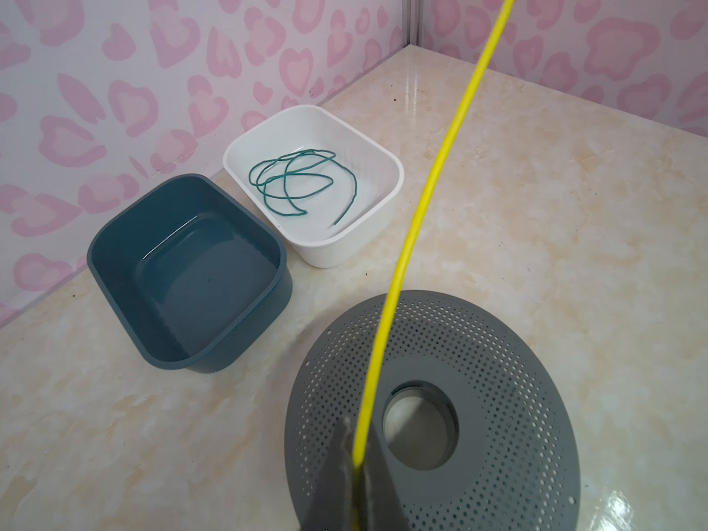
How far away does the point at [534, 111] sit from the point where this was shot? No need to be exact. Tell me briefly. 19 in.
What's farther from the viewpoint: the point at [474, 115] or the point at [400, 432]? Tell me briefly. The point at [474, 115], I'd say.
Where along the depth axis is the point at [346, 274], counting from the camera? No need to be exact. Tell me briefly. About 14 in from the camera.
When you look at this photo, can you tell me which of the two, the point at [588, 324] or the point at [31, 281], is positioned farther away from the camera that took it? Answer in a sentence. The point at [31, 281] is further.
Depth estimate for the point at [561, 318], please. No need to be exact. Tell me briefly. Around 12 in.
